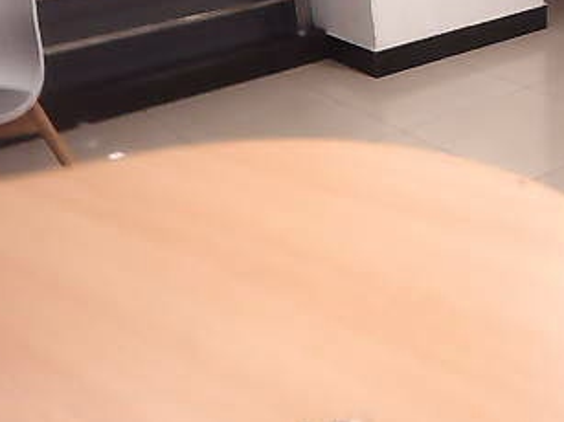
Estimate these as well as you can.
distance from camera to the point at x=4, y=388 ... 60 cm.
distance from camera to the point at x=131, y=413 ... 55 cm.
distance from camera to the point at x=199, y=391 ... 56 cm.
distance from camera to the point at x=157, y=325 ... 63 cm.
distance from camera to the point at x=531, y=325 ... 56 cm.
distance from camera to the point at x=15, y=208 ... 86 cm.
